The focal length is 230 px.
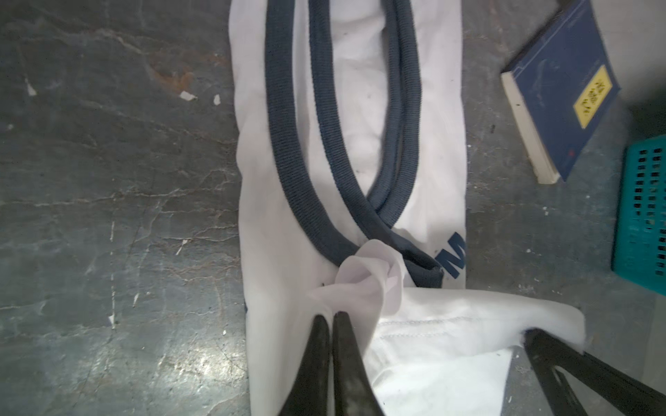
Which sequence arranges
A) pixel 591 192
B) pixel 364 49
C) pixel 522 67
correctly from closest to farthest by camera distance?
pixel 364 49 → pixel 522 67 → pixel 591 192

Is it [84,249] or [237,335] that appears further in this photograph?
[237,335]

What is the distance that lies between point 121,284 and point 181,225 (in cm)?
3.7

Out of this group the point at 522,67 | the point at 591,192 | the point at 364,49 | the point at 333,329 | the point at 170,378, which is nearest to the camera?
the point at 333,329

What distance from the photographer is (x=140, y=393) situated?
12.2cm

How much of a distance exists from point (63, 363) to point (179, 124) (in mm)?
118

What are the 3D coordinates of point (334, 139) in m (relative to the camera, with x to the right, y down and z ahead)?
(0.002, -0.036, 0.151)

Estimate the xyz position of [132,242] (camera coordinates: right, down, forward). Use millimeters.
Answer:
(-101, 21, 118)

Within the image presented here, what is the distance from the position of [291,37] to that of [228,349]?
0.178m

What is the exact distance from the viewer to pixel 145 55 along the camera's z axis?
117 mm

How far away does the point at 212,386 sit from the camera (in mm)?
136

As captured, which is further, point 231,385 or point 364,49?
point 364,49

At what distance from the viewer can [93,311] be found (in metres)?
0.113

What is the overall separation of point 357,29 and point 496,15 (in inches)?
6.48

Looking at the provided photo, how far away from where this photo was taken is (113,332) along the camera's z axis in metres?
0.116

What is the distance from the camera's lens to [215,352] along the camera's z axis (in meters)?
0.136

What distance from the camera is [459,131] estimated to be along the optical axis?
20.6cm

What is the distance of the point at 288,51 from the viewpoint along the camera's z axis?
0.138 metres

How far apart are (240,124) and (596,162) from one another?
467 mm

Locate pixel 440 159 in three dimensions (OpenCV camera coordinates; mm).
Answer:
(91, -31, 196)

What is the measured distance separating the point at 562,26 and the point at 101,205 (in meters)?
0.427

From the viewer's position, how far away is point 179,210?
0.411 ft

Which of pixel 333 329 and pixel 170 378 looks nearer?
pixel 333 329
